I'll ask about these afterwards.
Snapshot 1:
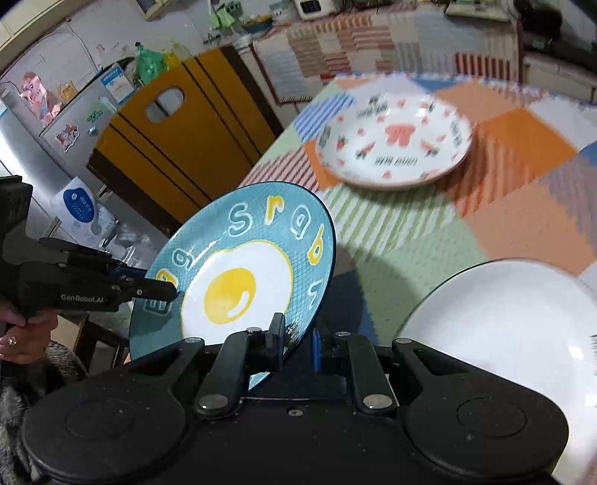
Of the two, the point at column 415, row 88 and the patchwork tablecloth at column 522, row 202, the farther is the point at column 415, row 88.
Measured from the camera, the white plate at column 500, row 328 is 16 cm away.
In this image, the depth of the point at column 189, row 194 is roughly 55 cm.
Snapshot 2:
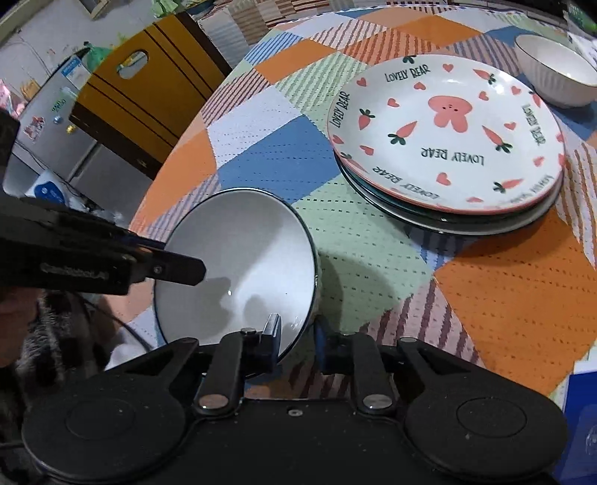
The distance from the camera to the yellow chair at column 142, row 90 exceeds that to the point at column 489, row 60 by 25 cm.
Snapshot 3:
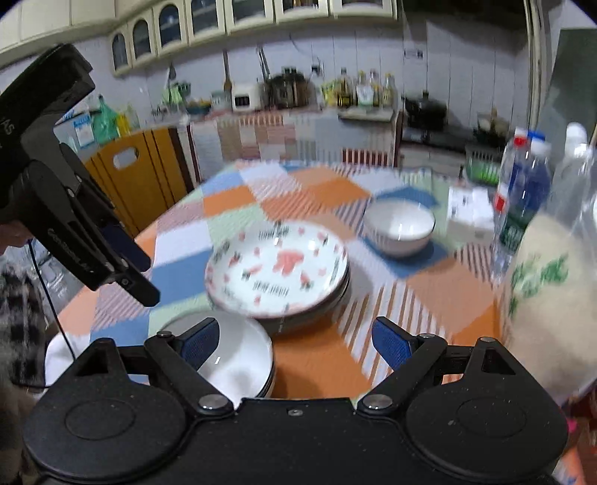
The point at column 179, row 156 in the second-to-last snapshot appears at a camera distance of 38 cm.
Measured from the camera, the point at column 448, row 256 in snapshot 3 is 42 cm away.
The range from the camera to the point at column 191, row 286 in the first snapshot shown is 23 cm.
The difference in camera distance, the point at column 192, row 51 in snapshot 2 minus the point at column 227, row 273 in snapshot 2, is 33 cm.
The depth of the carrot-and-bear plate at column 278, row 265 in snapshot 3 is 42 cm.
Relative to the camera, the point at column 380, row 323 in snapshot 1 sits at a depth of 23 cm.
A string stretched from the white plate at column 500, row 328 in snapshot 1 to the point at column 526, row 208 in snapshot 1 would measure 15 cm.
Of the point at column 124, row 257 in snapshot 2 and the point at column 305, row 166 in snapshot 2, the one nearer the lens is the point at column 124, row 257 in snapshot 2.
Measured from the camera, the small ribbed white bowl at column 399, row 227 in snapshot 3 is 46 cm away.
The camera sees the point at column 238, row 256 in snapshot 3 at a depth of 43 cm.
